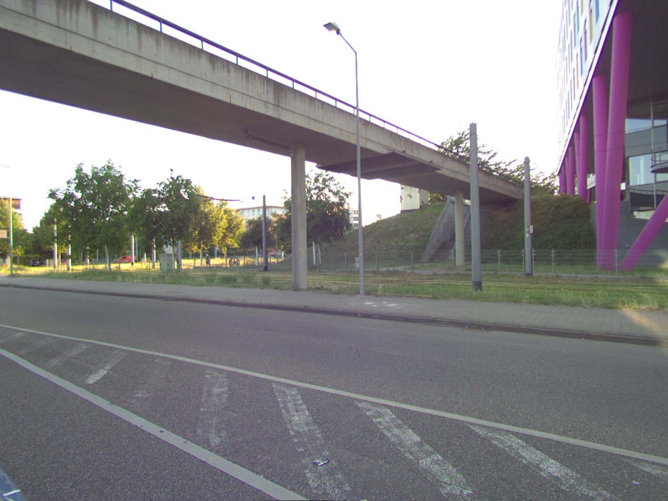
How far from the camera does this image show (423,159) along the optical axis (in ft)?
76.0

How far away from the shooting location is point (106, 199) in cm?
2636

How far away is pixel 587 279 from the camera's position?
2066cm

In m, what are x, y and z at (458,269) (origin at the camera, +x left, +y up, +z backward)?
(-8.67, -1.26, -29.84)

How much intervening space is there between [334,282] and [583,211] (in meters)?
23.0

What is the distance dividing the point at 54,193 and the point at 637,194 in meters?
40.4

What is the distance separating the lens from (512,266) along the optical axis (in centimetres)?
2789

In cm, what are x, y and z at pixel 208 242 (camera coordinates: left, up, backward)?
(1657, 101, -5393)

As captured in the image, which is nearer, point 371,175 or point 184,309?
point 184,309

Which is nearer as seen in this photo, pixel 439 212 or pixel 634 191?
pixel 634 191

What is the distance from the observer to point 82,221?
26647 mm

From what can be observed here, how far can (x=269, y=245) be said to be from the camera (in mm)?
39534

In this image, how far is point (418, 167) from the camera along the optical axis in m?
22.8

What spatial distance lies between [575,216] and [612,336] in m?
30.2

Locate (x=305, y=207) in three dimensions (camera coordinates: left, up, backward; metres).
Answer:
(1.20, 1.76, -17.33)

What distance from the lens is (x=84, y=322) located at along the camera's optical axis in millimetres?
9394

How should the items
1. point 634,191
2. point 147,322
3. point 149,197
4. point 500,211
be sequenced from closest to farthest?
point 147,322 → point 149,197 → point 634,191 → point 500,211

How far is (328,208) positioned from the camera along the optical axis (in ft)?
108

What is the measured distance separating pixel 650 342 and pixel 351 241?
124 feet

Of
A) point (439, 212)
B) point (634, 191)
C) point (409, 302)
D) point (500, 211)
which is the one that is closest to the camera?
point (409, 302)

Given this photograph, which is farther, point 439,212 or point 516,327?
point 439,212

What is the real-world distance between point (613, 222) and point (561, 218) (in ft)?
36.5

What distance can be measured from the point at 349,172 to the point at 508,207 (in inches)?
848
